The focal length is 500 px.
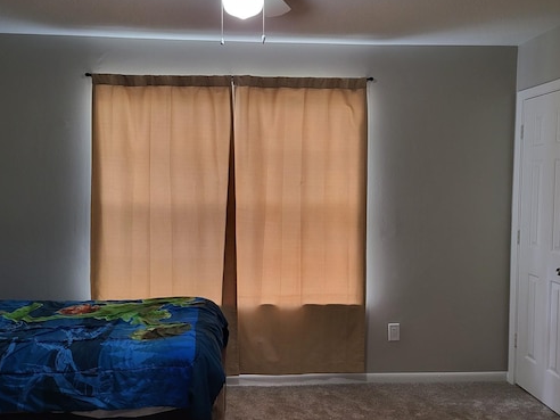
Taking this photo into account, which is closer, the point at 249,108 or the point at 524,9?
the point at 524,9

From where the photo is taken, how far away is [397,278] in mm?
3667

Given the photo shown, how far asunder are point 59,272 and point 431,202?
268cm

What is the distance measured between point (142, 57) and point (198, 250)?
1393 millimetres

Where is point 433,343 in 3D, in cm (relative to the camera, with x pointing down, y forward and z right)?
(96, 370, 110)

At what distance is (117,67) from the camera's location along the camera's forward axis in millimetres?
3389

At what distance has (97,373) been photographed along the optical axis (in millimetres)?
1986

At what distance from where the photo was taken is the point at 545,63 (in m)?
3.30

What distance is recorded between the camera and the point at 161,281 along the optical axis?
11.3 ft

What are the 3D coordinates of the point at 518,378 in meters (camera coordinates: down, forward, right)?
(1.18, 3.63, 1.67)

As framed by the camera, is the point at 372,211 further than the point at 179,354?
Yes

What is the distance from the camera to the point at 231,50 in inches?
137

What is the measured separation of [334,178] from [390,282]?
2.85 feet

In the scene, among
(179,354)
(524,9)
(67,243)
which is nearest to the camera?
(179,354)

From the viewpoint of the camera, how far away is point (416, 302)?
3.68 m

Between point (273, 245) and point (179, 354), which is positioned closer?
point (179, 354)

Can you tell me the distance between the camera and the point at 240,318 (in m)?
3.50

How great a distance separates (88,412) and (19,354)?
373mm

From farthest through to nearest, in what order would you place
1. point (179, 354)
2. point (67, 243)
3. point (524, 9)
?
point (67, 243) > point (524, 9) > point (179, 354)

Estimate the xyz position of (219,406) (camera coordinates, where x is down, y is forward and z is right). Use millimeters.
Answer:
(830, 2114, -258)

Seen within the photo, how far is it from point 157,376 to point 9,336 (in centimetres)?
74

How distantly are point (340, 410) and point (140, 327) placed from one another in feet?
4.96

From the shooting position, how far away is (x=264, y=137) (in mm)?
3475
